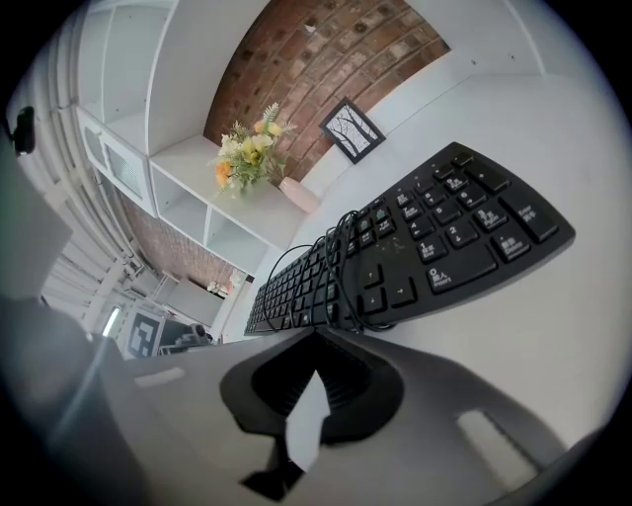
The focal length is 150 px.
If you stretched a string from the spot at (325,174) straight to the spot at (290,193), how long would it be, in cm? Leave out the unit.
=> 14.2
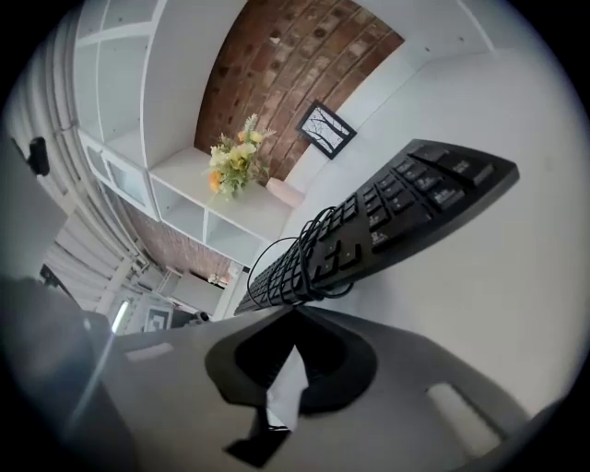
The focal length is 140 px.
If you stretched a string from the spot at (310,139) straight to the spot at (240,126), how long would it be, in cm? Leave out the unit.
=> 30.2
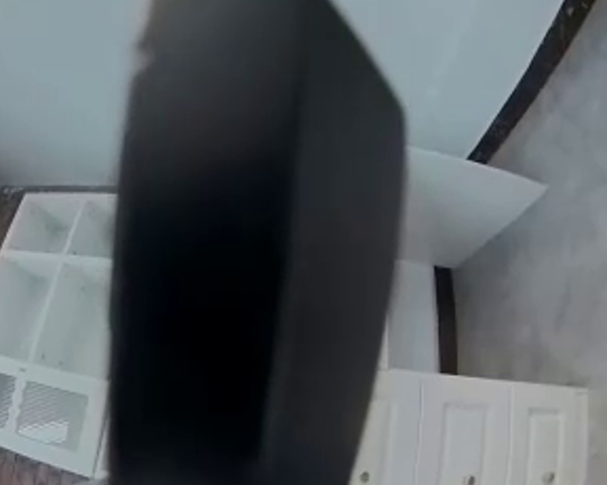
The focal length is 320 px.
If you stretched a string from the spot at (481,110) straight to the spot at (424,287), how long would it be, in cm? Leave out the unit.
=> 74.8
